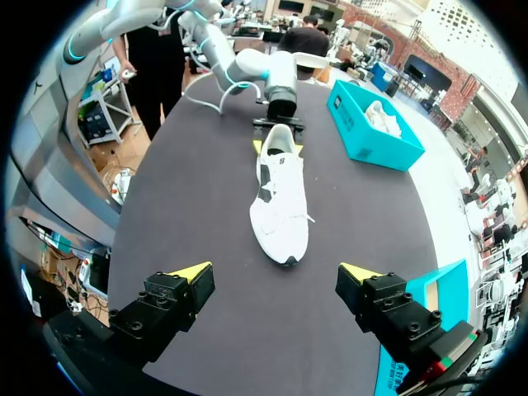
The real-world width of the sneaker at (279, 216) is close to 9.8 cm.
